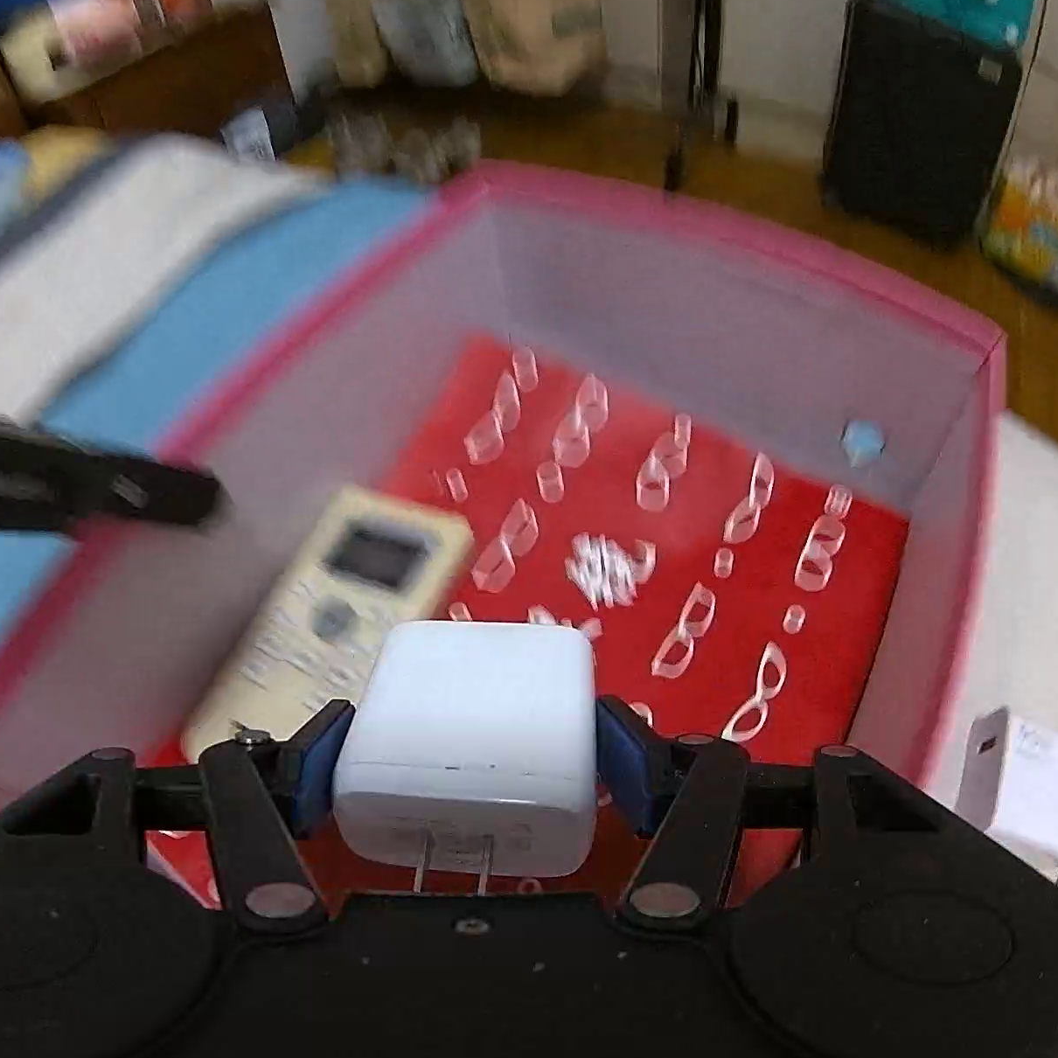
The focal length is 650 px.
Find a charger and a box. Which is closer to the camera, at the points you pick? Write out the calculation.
Charger: pixel (472, 738), depth ~ 11.5 cm
Box: pixel (726, 248), depth ~ 20.3 cm
Depths: 11.5 < 20.3
Closer: charger
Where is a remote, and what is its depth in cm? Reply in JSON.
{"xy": [332, 611], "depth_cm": 23.6}
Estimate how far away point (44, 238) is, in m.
0.504
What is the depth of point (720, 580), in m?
0.226
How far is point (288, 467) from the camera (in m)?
0.222
